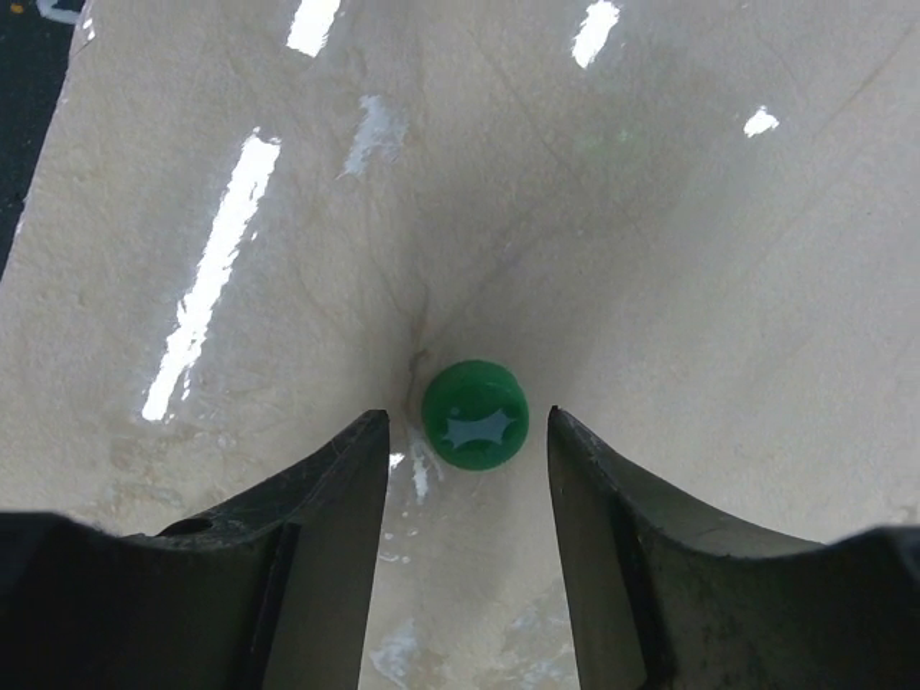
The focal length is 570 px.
- Where in the image can you see the green cap?
- 475,414
